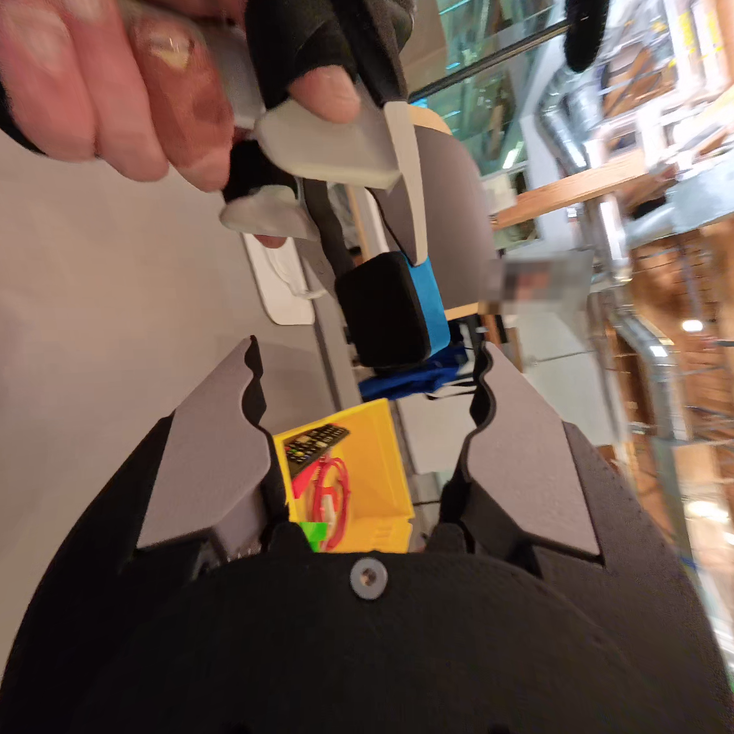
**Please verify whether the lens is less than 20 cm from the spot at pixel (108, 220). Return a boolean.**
False

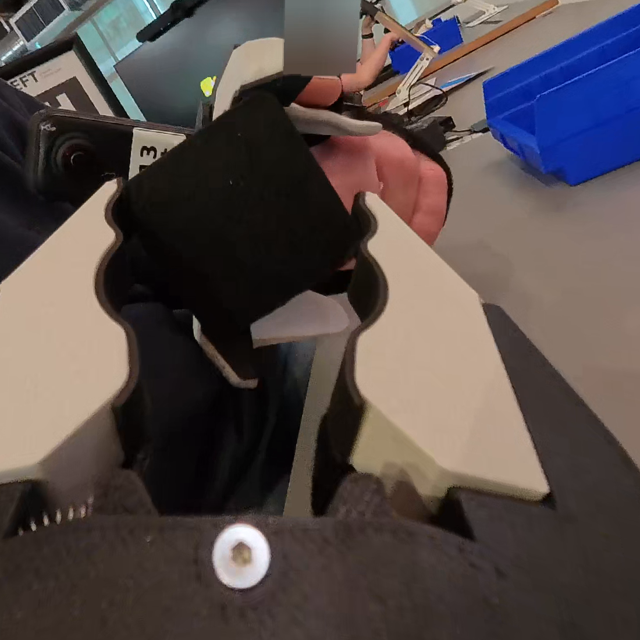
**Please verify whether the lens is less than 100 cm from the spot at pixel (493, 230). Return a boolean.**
True

